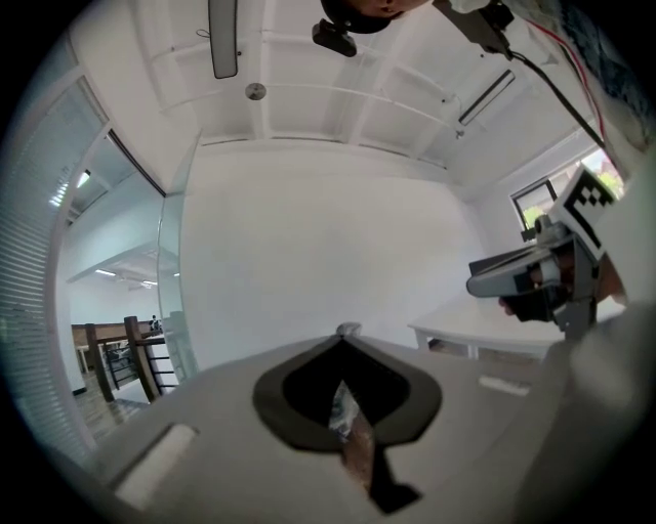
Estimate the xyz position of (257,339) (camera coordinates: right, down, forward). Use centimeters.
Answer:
(-63.8, 67.9, 113.8)

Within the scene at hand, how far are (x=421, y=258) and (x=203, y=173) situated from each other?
2.946 meters

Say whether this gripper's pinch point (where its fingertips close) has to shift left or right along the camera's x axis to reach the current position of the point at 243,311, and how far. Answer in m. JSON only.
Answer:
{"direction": "left", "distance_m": 0.775}

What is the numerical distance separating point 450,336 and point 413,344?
1157 millimetres

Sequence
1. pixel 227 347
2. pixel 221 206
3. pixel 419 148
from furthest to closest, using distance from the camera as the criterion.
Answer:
pixel 419 148 > pixel 221 206 > pixel 227 347

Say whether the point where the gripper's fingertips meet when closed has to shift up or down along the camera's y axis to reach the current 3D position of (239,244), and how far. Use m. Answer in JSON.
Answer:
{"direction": "up", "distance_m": 0.195}

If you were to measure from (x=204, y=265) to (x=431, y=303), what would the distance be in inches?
97.13

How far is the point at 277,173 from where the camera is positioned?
1.689 metres

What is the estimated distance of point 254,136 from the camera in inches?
67.11

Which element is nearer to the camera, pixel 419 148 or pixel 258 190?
pixel 258 190

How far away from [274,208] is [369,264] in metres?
1.157

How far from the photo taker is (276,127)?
1773mm

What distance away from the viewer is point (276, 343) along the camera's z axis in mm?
1171

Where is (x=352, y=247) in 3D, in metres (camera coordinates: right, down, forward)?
(0.195, -0.126, 1.588)

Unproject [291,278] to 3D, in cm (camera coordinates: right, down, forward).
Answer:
(-37.7, 17.9, 135.7)

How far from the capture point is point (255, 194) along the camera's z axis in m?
1.488

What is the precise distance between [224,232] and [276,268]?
62.8 cm

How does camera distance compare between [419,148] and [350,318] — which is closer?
[350,318]

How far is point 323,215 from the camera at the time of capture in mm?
1605

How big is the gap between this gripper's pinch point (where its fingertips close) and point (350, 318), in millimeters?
1392

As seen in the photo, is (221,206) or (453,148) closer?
(221,206)

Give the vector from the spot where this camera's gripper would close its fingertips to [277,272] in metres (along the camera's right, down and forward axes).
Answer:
(-0.513, 0.069, 1.227)

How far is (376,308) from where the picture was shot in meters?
1.487

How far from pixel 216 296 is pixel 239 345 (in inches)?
18.28

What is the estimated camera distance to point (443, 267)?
6.077ft

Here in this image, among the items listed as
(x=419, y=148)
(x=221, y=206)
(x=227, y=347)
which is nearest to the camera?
(x=227, y=347)

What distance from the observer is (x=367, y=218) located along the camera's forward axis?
1.729 m
